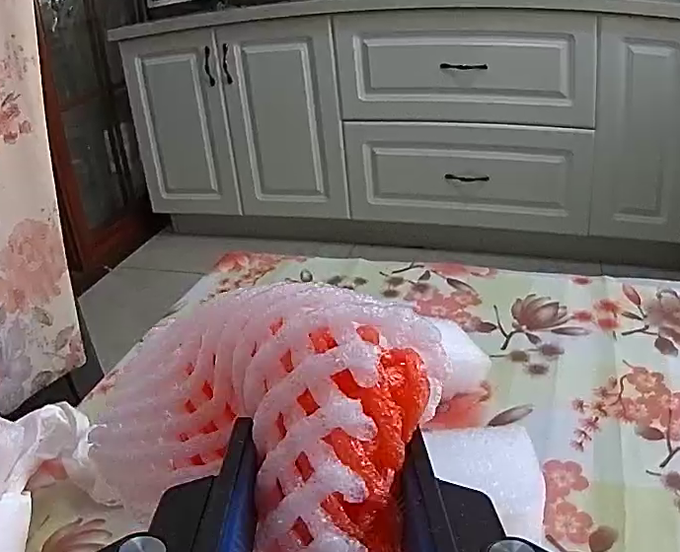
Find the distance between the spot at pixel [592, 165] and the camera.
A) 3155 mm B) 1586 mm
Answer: B) 1586 mm
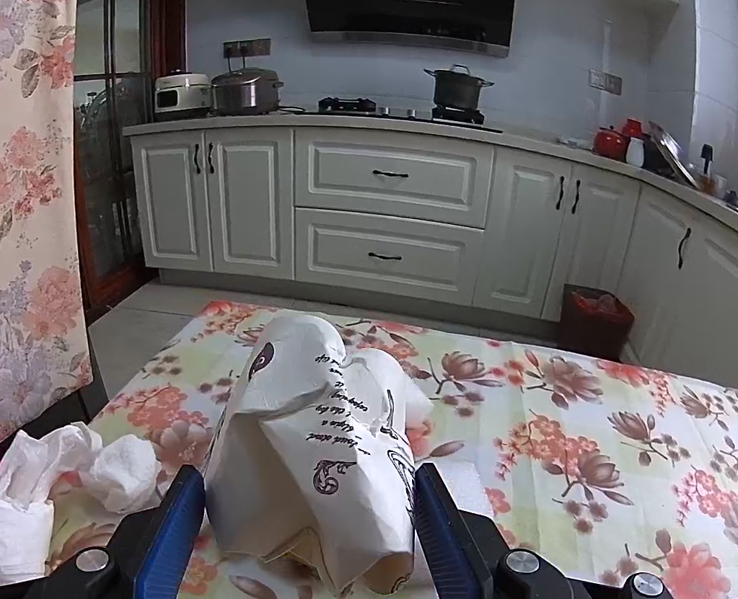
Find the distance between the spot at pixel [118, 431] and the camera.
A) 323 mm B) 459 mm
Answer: A) 323 mm
